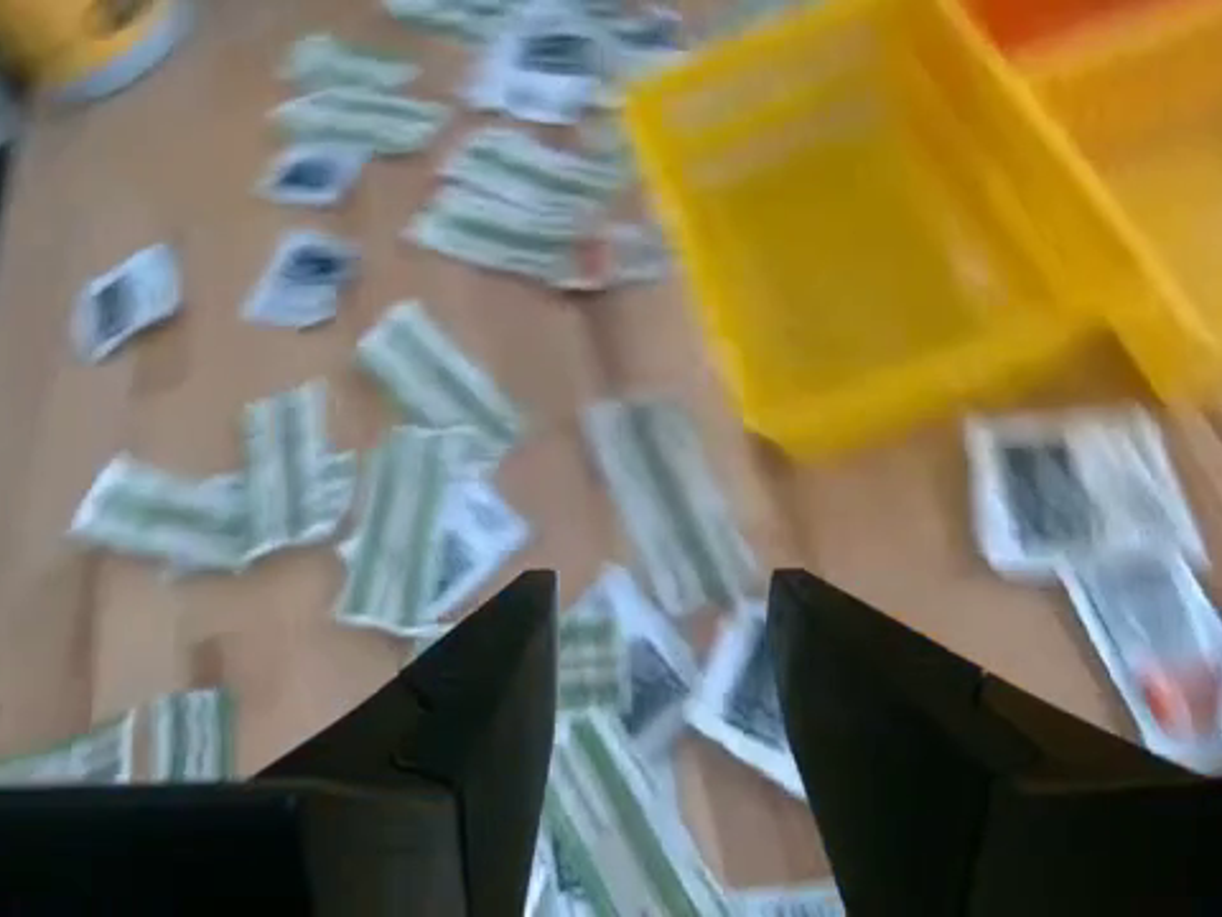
Distance to the camera of the green-and-white strip at (x=686, y=536), compared with the white packet at (x=131, y=296): closer.
Moving the green-and-white strip at (x=686, y=536) over to the white packet at (x=131, y=296) requires a horizontal shift in the frame to the left.
The way the green-and-white strip at (x=686, y=536) must go, vertically in the frame, to land at the white packet at (x=131, y=296) is up.
